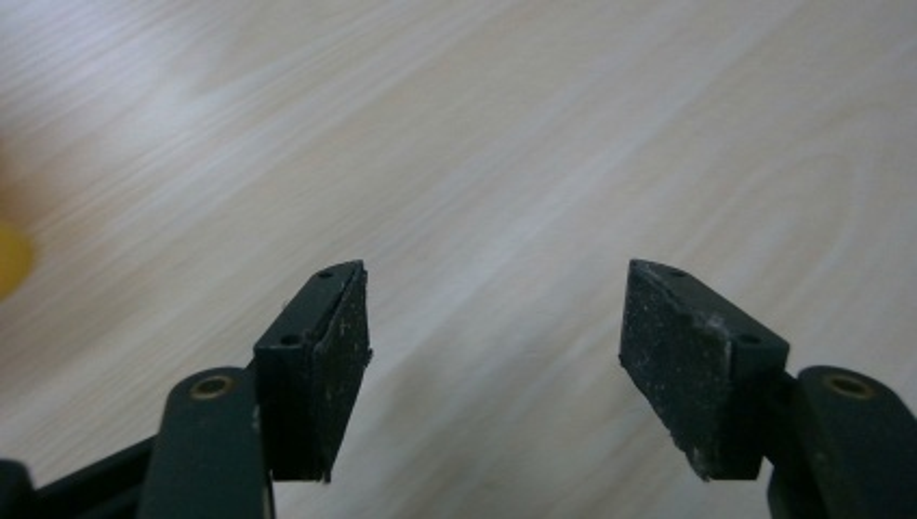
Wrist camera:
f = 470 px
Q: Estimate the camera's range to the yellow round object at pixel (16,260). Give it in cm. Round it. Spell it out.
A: Fourteen centimetres.
